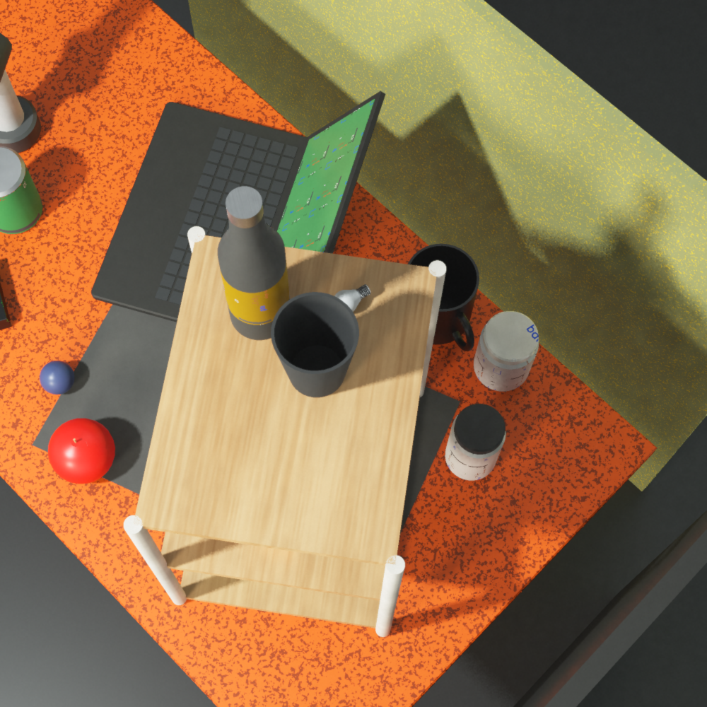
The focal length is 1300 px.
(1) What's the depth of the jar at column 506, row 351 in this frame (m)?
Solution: 1.55 metres
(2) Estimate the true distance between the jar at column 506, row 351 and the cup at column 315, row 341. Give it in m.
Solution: 0.37 metres
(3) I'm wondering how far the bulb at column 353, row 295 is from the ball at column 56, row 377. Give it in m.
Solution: 0.51 metres
